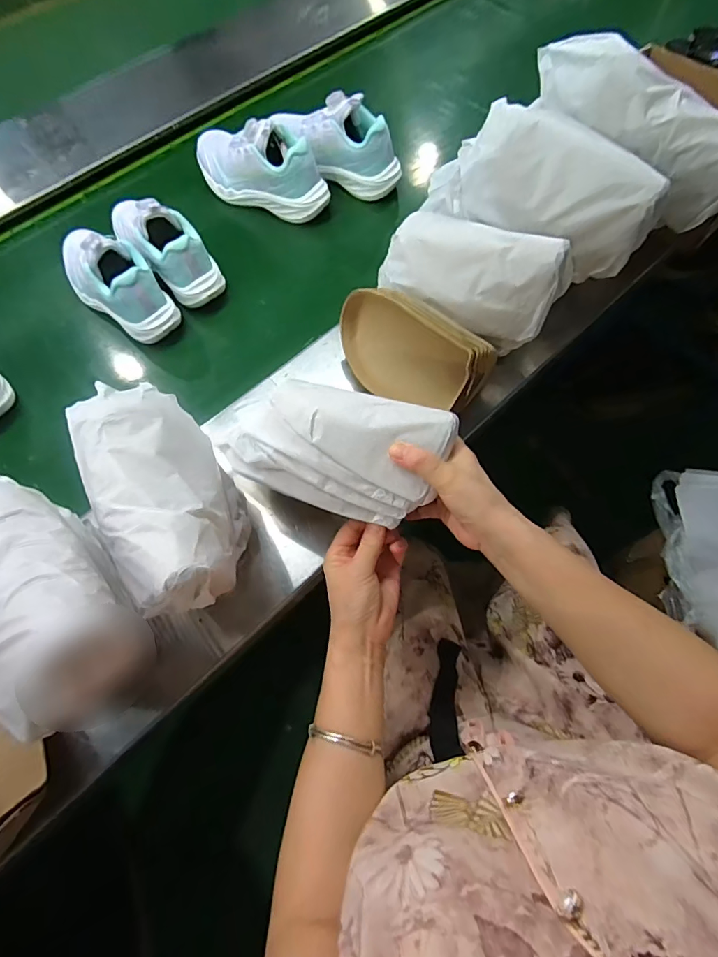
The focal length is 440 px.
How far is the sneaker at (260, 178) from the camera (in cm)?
69.9
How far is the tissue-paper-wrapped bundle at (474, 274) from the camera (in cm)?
51.0
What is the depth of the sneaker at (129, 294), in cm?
61.3
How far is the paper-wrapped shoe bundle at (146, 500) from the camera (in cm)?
36.4
